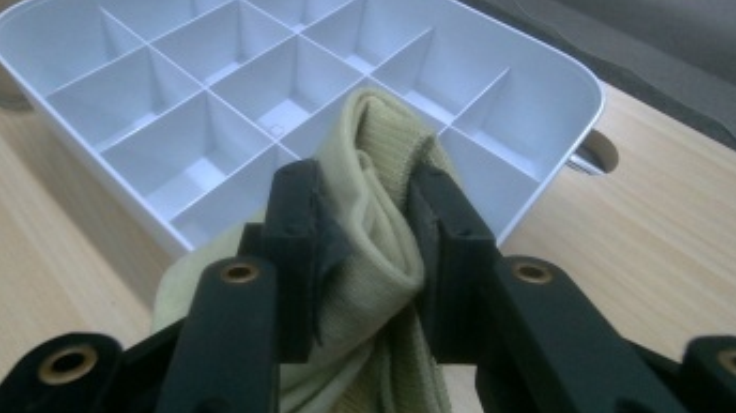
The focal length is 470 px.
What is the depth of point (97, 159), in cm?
21.8
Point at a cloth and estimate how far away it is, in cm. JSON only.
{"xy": [369, 379], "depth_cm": 9.4}
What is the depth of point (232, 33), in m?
0.351
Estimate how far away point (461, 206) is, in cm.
8.2
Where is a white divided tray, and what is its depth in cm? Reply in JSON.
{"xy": [148, 105], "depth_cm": 33.3}
